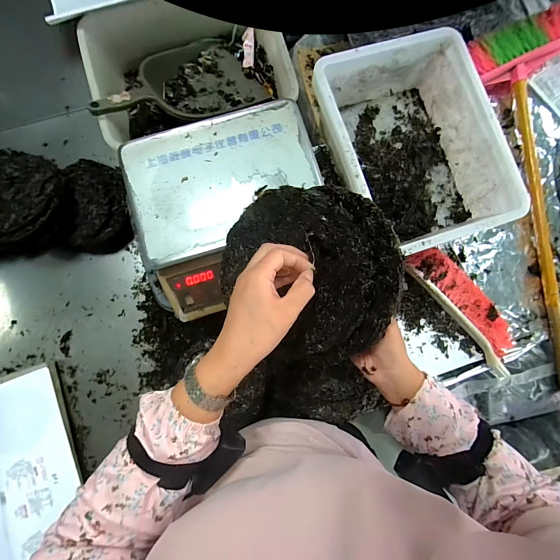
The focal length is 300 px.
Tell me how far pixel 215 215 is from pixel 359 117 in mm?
377

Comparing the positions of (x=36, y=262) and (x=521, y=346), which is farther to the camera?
(x=36, y=262)

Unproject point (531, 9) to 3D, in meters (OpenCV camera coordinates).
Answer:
(0.580, -0.625, 0.684)

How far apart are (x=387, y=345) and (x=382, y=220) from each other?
14.6 centimetres

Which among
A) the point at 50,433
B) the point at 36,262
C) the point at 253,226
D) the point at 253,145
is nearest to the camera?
the point at 253,226

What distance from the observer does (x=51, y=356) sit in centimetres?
75.4

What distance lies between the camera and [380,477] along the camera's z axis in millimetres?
262

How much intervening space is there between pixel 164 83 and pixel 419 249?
26.80 inches

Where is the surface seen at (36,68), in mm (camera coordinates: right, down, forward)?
(-678, -590, 825)

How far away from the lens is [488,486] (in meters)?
0.318

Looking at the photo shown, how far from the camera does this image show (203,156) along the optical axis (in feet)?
1.696

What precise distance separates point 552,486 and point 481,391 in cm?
31.2

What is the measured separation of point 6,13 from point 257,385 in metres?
1.221

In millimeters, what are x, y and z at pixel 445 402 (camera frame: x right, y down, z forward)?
(193, 142, 345)

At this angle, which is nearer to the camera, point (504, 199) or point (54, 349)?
point (504, 199)

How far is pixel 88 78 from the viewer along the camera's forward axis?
0.591m

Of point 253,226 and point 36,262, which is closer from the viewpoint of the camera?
point 253,226

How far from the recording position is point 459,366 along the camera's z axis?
0.591 metres

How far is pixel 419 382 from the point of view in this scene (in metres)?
0.352

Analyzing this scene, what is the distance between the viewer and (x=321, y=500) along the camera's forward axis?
238 millimetres

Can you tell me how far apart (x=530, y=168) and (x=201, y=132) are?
673 millimetres

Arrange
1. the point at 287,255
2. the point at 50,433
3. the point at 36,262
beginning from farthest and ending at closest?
the point at 36,262
the point at 50,433
the point at 287,255

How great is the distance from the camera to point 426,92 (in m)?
0.618
